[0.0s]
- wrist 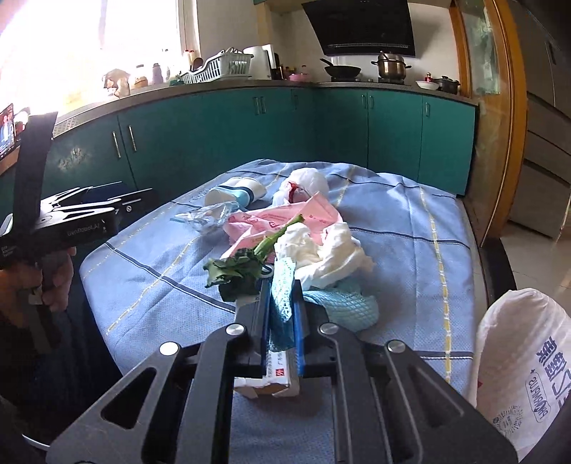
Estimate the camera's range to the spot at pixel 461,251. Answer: 216 mm.
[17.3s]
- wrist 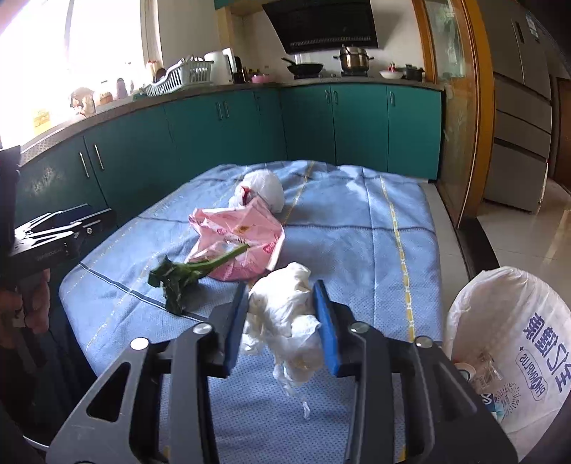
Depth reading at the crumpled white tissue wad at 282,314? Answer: 106 mm.
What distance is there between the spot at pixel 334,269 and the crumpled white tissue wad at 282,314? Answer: 129 mm.
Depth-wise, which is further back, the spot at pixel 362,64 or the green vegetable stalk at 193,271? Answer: The spot at pixel 362,64.
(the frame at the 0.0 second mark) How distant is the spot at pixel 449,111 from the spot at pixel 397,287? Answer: 1593 mm.
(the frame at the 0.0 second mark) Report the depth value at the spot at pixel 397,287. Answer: 194 mm.
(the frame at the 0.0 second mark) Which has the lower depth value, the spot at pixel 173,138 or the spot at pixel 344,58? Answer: The spot at pixel 173,138.
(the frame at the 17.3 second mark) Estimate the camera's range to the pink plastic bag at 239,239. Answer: 236 mm.
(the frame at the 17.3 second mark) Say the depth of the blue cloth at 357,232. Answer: 269 mm.
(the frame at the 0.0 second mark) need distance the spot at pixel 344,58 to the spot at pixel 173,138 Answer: 1855 mm.
